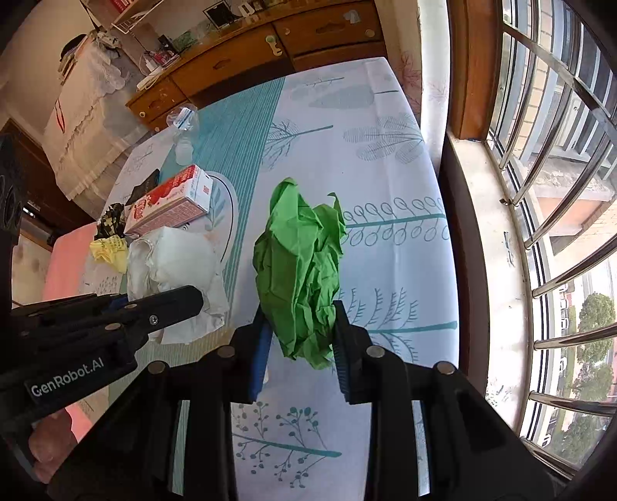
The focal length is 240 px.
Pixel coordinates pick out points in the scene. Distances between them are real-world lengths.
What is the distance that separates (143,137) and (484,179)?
1.53 meters

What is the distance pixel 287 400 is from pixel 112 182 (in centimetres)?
173.9

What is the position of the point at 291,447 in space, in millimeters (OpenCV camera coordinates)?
(-7, 149, 126)

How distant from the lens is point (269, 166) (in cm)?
24.2

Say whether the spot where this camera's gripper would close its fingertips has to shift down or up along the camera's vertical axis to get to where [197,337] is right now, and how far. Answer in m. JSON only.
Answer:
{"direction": "down", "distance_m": 0.028}

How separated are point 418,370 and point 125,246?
0.36 m

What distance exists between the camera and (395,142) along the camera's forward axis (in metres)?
0.20

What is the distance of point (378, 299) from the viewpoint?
15.3cm

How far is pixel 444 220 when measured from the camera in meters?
0.16

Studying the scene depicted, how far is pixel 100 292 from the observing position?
29.1 centimetres

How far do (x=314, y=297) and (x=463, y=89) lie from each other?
25.19 inches

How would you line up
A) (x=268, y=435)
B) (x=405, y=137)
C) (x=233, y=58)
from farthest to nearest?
1. (x=233, y=58)
2. (x=405, y=137)
3. (x=268, y=435)

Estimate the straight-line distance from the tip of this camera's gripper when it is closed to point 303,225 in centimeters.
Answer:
5.0

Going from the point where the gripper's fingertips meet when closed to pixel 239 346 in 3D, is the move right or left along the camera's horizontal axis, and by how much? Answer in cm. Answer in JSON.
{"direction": "left", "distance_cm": 2.5}

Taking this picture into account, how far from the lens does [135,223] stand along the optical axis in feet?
0.79

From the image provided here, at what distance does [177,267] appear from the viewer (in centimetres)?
12.4

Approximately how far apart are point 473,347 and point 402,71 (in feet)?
2.30

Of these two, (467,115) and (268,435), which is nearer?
(268,435)

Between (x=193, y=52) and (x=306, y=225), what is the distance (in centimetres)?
100.2

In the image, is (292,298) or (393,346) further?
(393,346)

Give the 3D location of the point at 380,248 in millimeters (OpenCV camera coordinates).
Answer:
(57, 3, 167)

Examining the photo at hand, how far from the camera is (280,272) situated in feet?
0.32

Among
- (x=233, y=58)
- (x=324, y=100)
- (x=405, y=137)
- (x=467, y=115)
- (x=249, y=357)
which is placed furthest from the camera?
(x=233, y=58)

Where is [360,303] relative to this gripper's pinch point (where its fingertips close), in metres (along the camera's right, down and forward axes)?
(0.039, 0.004, 0.027)

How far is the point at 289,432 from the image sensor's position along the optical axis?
0.13m

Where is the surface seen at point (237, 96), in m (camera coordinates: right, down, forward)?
(-0.114, -0.262, 0.354)

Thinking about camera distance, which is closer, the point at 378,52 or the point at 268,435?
the point at 268,435
